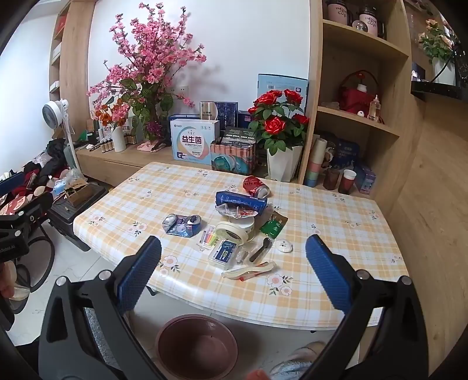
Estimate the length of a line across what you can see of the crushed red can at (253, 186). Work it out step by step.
True span ≈ 10.9 cm
Endpoints: (245, 178), (266, 197)
Apparent span = √((266 − 245)² + (197 − 178)²) = 28 px
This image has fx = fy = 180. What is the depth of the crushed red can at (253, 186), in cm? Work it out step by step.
Distance from the camera = focal length × true span / apparent span = 180 × 10.9 / 28 = 70.1 cm
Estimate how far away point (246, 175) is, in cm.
85.0
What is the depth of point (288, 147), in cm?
70.7
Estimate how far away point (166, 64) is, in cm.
84.3
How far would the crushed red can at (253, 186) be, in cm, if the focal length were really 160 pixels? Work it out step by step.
Distance from the camera = focal length × true span / apparent span = 160 × 10.9 / 28 = 62.3 cm
